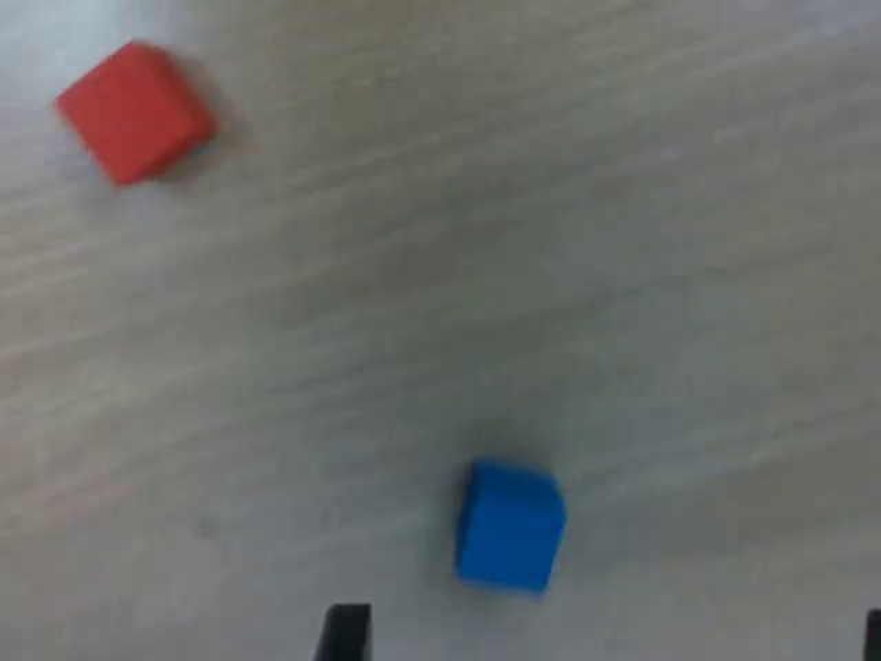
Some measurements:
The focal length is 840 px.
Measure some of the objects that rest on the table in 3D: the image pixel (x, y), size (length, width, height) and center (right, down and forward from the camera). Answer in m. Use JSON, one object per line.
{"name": "red cube", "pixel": [135, 110], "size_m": [0.028, 0.028, 0.025], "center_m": [-0.075, -0.055, 0.219]}
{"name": "blue cube", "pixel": [512, 522], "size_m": [0.028, 0.028, 0.024], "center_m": [0.019, 0.056, 0.248]}

